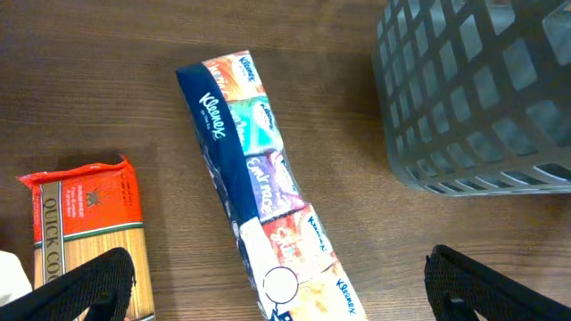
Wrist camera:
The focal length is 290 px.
- In this frame, does nudging the gripper right put more distance between it and the long Kleenex tissue pack seen at (x=259, y=186)?
- Yes.
- Which way along the image's horizontal axis does the orange spaghetti pack seen at (x=80, y=214) need to go to meet the long Kleenex tissue pack seen at (x=259, y=186)? Reply with left or right.
- Right.
